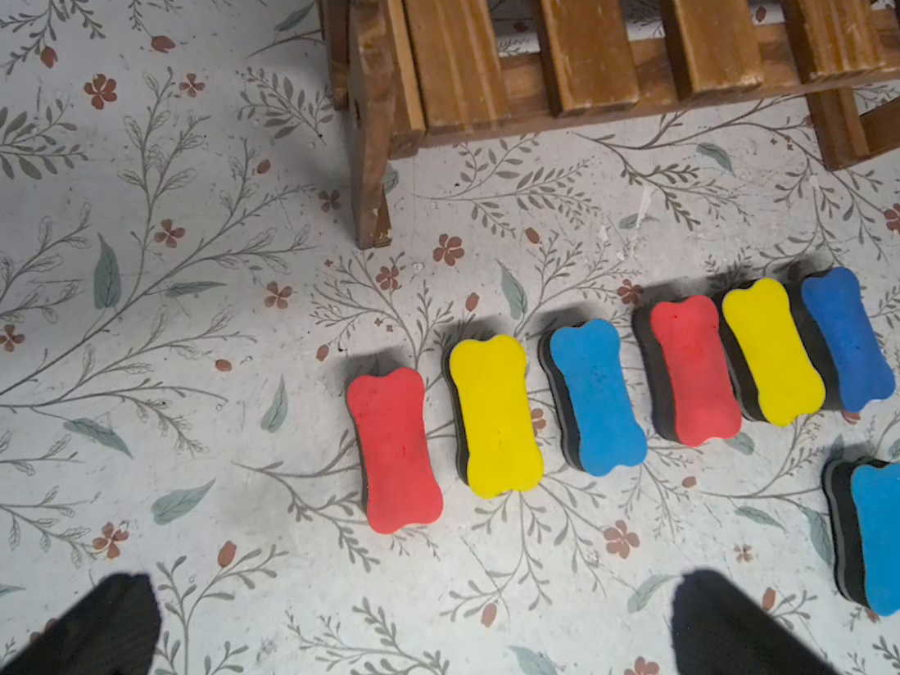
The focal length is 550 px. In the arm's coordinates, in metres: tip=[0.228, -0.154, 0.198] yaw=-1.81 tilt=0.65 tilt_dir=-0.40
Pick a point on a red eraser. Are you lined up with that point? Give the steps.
Red eraser: at (382, 399)
Where the gripper would land, going straight down: (363, 466)
Offset right in the image ~ 0.008 m
Offset up in the image ~ 0.029 m
Image right, in the arm's axes = (cos(yaw), sin(yaw)) = (cos(-1.81), sin(-1.81)) = (-0.237, -0.972)
Image up, in the arm's axes = (-sin(yaw), cos(yaw)) = (0.972, -0.237)
Move = offset right * image right + offset up * image up = 0.008 * (-0.237, -0.972) + 0.029 * (0.972, -0.237) = (0.026, -0.015) m
New position = tip + move = (0.228, -0.154) + (0.026, -0.015) = (0.254, -0.169) m
Length of the move = sqrt(0.026**2 + (-0.015)**2) = 0.030 m
Lined up (within 0.02 m)? 0.030 >= 0.02, so no
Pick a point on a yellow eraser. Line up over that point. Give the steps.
Yellow eraser: at (485, 364)
Where the gripper would land, going straight down: (363, 466)
Offset right in the image ~ 0.059 m
Offset up in the image ~ 0.043 m
Image right, in the arm's axes = (cos(yaw), sin(yaw)) = (cos(-1.81), sin(-1.81)) = (-0.237, -0.972)
Image up, in the arm's axes = (-sin(yaw), cos(yaw)) = (0.972, -0.237)
Move = offset right * image right + offset up * image up = 0.059 * (-0.237, -0.972) + 0.043 * (0.972, -0.237) = (0.028, -0.068) m
New position = tip + move = (0.228, -0.154) + (0.028, -0.068) = (0.256, -0.222) m
Length of the move = sqrt(0.028**2 + (-0.068)**2) = 0.074 m
Already lined up (within 0.02 m)? 0.074 >= 0.02, so no
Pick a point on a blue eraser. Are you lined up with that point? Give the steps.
Blue eraser: at (834, 303)
Where the gripper would land, going straight down: (363, 466)
Offset right in the image ~ 0.251 m
Offset up in the image ~ 0.073 m
Image right, in the arm's axes = (cos(yaw), sin(yaw)) = (cos(-1.81), sin(-1.81)) = (-0.237, -0.972)
Image up, in the arm's axes = (-sin(yaw), cos(yaw)) = (0.972, -0.237)
Move = offset right * image right + offset up * image up = 0.251 * (-0.237, -0.972) + 0.073 * (0.972, -0.237) = (0.011, -0.261) m
New position = tip + move = (0.228, -0.154) + (0.011, -0.261) = (0.239, -0.415) m
Length of the move = sqrt(0.011**2 + (-0.261)**2) = 0.261 m
Lined up (within 0.02 m)? 0.261 >= 0.02, so no
